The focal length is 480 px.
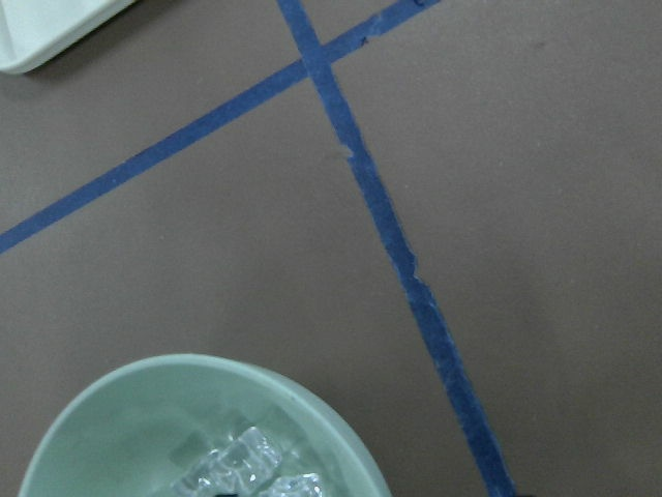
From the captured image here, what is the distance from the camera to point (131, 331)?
8.69 inches

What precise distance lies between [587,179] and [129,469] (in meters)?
0.200

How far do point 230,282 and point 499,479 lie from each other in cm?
12.9

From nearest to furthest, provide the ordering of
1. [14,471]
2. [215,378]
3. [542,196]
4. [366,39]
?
[215,378] < [542,196] < [366,39] < [14,471]

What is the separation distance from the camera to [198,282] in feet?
0.699

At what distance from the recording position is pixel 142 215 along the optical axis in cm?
22.6

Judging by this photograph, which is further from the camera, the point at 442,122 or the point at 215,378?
the point at 442,122

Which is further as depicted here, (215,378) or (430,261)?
(430,261)

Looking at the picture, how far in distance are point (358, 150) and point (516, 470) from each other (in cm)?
13.3

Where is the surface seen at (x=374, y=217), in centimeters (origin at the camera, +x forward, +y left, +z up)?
(19.2, -1.7, 1.2)

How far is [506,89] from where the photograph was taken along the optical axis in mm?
182

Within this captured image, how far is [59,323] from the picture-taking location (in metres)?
0.234

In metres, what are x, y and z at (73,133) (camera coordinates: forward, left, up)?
(0.245, 0.133, 0.058)

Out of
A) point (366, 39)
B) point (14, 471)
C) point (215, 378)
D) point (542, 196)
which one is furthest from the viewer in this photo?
point (14, 471)

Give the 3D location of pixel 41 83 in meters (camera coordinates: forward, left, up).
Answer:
(0.256, 0.156, 0.088)

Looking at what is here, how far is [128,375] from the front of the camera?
0.506ft

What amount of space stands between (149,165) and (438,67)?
13.9 cm

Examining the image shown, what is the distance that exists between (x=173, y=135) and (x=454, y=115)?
5.08 inches

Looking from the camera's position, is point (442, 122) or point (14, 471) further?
point (14, 471)

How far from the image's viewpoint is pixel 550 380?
0.166m

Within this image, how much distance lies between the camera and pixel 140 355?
0.715 ft

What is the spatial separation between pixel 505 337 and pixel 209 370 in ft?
0.339

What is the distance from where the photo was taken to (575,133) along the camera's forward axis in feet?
0.567
